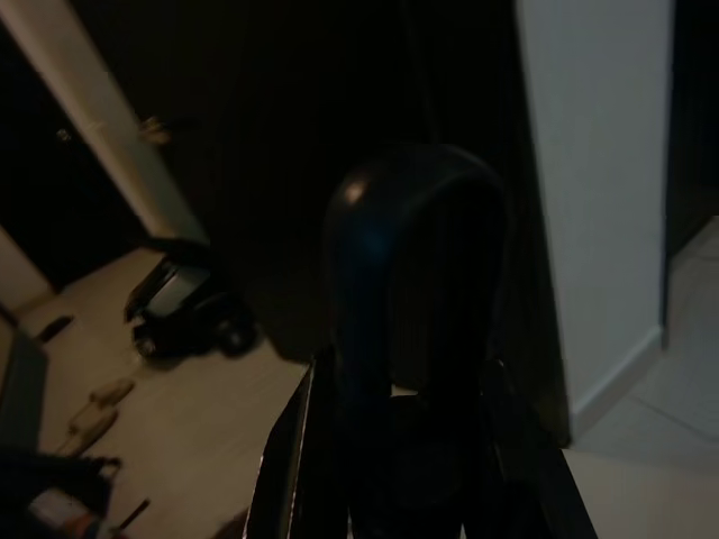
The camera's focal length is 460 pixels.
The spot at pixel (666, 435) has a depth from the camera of 36.8 in.
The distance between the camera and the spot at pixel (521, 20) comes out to 20.5 in.
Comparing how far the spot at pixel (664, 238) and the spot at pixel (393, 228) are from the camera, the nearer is the spot at pixel (393, 228).
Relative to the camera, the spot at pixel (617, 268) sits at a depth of 32.1 in.
